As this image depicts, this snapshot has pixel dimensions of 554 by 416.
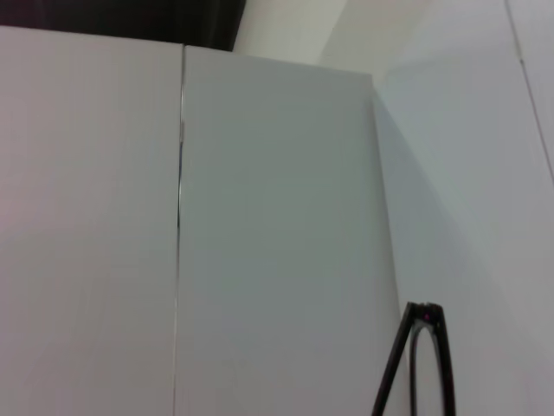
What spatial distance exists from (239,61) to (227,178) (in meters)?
0.21

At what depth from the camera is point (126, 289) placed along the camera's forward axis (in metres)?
0.77

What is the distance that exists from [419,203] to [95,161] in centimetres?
50.4

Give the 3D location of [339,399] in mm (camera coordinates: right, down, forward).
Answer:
(90, 299, 831)

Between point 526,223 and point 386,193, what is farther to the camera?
point 386,193

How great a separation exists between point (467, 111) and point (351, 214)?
0.28m

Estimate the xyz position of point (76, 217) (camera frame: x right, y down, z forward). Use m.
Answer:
(-0.302, 0.011, 0.772)

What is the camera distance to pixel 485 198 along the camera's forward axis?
0.68m

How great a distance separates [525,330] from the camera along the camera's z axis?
62.9cm

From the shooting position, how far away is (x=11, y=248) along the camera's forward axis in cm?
73.7

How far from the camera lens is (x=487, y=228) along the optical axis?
26.78 inches

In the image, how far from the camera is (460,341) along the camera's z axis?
0.74 metres

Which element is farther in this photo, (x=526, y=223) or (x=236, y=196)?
(x=236, y=196)

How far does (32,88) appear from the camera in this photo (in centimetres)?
79.8

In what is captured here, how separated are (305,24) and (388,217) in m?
0.61

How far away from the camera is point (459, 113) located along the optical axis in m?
0.73

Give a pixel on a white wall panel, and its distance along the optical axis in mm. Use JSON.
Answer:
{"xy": [260, 217], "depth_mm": 862}
